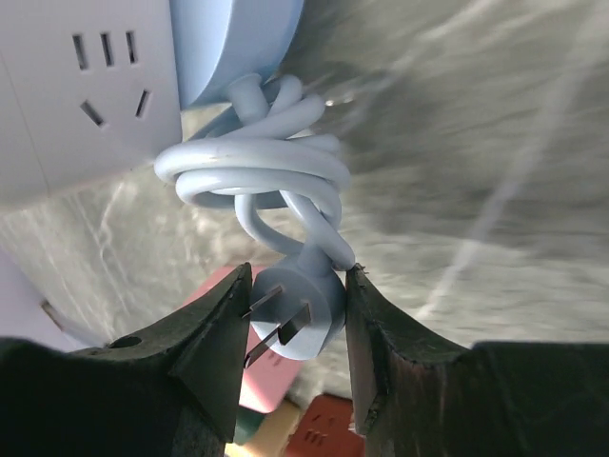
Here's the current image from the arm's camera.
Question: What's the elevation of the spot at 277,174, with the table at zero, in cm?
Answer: approximately 5.1 cm

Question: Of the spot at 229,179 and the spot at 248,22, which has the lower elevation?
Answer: the spot at 248,22

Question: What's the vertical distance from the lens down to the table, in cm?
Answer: approximately 12.3 cm

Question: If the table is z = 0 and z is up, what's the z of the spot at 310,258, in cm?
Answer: approximately 4.8 cm

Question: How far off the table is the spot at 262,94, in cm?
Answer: approximately 3.1 cm

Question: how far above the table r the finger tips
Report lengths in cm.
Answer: approximately 3.9 cm

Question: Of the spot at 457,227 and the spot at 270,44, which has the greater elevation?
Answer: the spot at 270,44

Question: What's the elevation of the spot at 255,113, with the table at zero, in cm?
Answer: approximately 3.7 cm

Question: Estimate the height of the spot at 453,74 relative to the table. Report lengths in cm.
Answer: approximately 0.0 cm

